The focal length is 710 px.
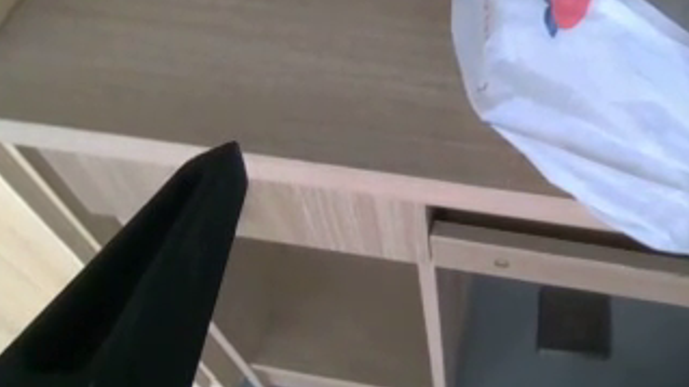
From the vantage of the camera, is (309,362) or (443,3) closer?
(443,3)

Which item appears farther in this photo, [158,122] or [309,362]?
[309,362]

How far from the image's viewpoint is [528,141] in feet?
1.200

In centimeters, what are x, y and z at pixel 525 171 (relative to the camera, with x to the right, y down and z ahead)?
(11.3, -1.3, 42.9)

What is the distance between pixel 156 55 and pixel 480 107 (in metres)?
0.250

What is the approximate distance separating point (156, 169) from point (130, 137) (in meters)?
0.047

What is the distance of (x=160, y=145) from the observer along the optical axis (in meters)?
0.477

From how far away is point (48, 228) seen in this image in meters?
0.660

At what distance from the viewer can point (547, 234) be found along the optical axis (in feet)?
1.697

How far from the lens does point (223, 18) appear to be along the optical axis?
52.8 centimetres

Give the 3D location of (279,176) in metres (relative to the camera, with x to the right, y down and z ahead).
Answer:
(-0.040, -0.011, 0.468)

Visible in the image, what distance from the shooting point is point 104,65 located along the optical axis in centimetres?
51.6

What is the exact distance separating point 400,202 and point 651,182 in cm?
18.7

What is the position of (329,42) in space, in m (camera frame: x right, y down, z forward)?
(-0.009, -0.107, 0.505)

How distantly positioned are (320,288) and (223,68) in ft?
1.972

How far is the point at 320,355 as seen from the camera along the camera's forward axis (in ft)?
3.295

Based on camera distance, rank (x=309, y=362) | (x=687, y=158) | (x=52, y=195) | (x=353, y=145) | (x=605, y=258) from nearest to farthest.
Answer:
(x=687, y=158) → (x=353, y=145) → (x=605, y=258) → (x=52, y=195) → (x=309, y=362)

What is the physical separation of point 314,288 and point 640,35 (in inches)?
31.02

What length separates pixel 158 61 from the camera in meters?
0.513

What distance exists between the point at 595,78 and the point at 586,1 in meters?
0.038

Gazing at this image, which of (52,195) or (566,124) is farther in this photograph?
(52,195)

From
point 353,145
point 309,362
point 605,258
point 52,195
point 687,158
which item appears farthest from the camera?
point 309,362

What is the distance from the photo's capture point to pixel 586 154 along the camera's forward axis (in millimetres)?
354
